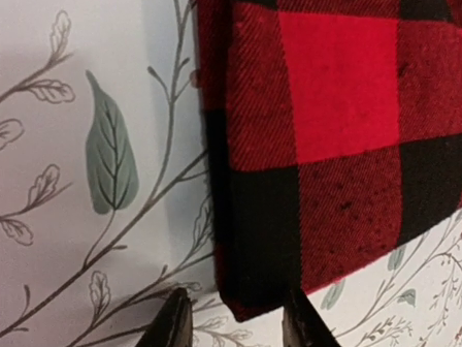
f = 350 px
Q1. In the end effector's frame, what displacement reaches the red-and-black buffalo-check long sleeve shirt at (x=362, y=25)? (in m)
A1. 0.034 meters right, 0.073 meters up, 0.031 meters forward

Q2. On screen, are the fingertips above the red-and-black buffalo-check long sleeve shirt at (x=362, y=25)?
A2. no

